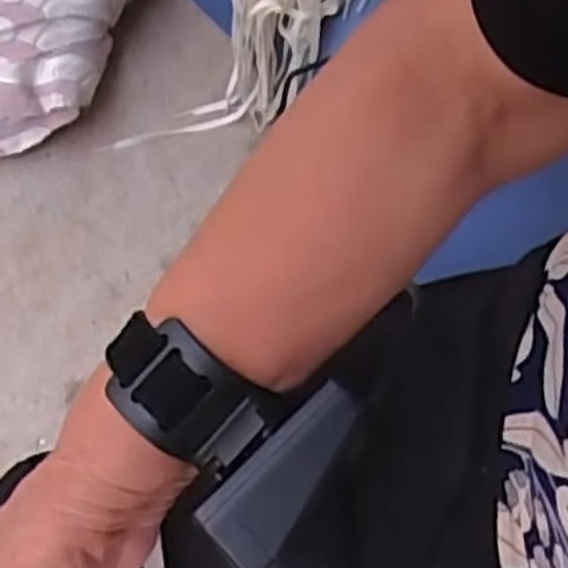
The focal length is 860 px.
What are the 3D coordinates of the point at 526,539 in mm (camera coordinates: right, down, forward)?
(97, 101, 359)

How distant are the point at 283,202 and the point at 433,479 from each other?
0.155 metres

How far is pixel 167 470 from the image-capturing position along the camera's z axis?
31.3 centimetres

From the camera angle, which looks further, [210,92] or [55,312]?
[210,92]

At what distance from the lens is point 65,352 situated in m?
0.819

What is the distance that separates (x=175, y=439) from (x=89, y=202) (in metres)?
0.630

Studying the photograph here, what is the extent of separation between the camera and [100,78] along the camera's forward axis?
0.903 meters

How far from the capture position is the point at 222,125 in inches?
36.35

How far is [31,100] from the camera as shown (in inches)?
33.89

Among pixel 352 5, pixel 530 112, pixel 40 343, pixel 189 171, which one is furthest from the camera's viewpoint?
pixel 189 171

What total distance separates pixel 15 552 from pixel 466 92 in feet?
0.698

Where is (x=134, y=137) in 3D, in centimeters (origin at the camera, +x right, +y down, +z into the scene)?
(-16.3, -16.0, 93.1)

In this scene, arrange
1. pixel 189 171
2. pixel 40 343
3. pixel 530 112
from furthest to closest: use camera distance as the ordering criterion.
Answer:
pixel 189 171 > pixel 40 343 > pixel 530 112

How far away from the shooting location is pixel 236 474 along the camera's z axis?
0.307 meters

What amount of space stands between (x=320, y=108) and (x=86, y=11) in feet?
2.178

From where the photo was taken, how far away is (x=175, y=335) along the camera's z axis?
0.302 meters

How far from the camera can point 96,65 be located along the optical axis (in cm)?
89.5

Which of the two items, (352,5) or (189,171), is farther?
(189,171)

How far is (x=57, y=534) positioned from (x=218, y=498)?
0.054m

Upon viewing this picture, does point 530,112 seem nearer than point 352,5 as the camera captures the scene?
Yes

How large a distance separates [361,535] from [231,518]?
0.320ft

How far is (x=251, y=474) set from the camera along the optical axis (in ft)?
1.006

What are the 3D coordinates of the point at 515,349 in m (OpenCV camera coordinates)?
(0.100, 0.028, 0.379)
